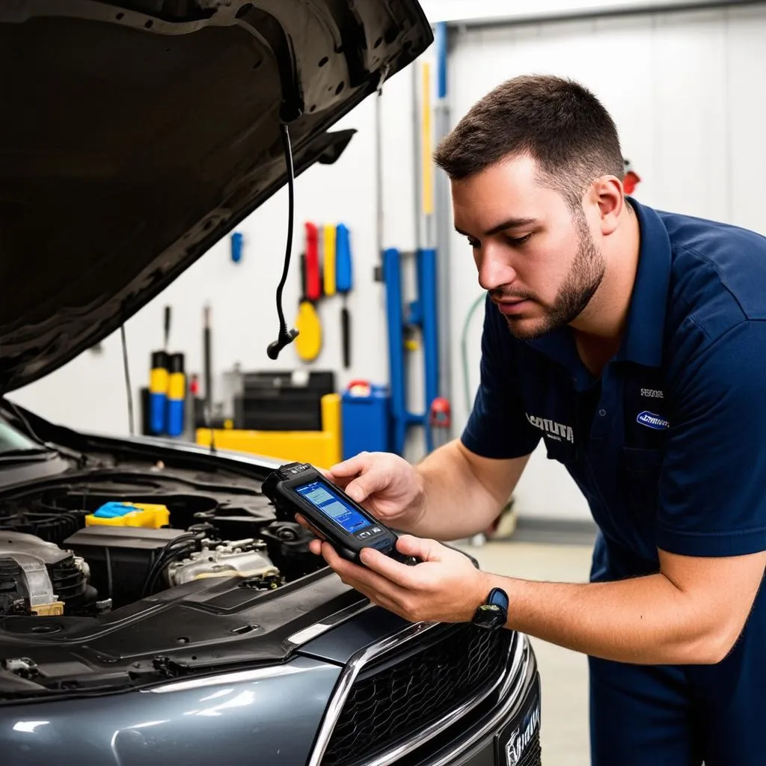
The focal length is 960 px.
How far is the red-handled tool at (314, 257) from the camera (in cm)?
474.0
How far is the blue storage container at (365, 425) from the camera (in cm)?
462.9
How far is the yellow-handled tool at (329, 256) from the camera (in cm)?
476.6
